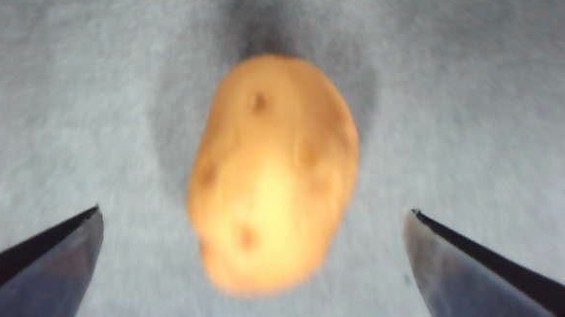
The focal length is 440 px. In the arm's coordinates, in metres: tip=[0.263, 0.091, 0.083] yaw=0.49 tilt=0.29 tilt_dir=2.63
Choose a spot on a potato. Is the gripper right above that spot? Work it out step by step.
Potato: at (274, 173)
Spot straight below the gripper: (271, 196)
Gap right in the image: about 0.001 m
Gap up in the image: about 0.008 m
Image right, in the arm's axes = (cos(yaw), sin(yaw)) = (cos(0.49), sin(0.49)) = (0.882, 0.471)
Image up, in the arm's axes = (-sin(yaw), cos(yaw)) = (-0.471, 0.882)
Move = gap right * image right + gap up * image up = 0.001 * (0.882, 0.471) + 0.008 * (-0.471, 0.882) = (-0.003, 0.008) m
Target = tip + move = (0.263, 0.091) + (-0.003, 0.008) = (0.260, 0.099) m
Distance to move = sqrt((-0.003)^2 + 0.008^2) = 0.009 m
Lined up (within 0.02 m)? 0.009 < 0.02, so yes
